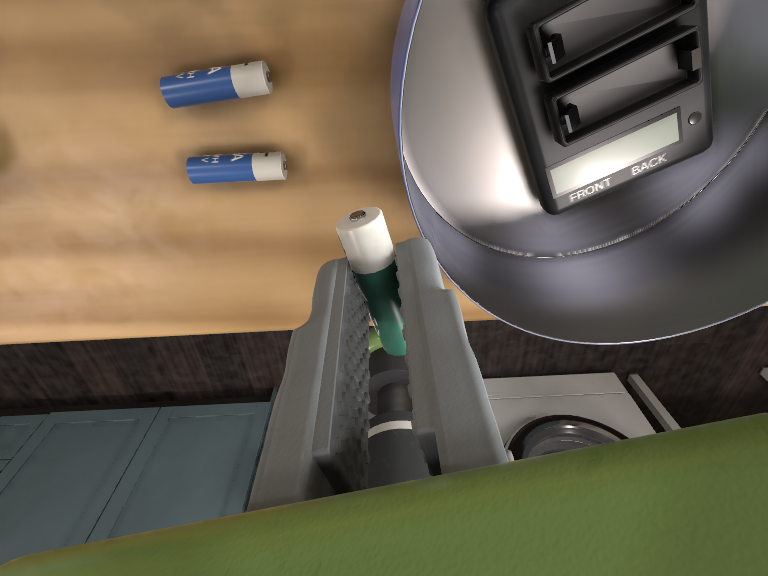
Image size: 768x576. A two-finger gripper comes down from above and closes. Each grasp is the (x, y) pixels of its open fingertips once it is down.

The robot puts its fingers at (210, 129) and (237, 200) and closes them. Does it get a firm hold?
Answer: Yes

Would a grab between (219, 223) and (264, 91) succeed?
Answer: No

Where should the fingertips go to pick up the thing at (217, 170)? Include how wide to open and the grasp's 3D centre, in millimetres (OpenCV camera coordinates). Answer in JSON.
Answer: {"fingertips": [[232, 129], [249, 197]], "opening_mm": 36, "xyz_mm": [-77, -66, 218]}

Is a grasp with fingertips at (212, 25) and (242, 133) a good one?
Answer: Yes

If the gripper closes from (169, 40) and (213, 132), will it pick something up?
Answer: Yes

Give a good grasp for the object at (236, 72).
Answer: [[206, 39], [234, 123]]

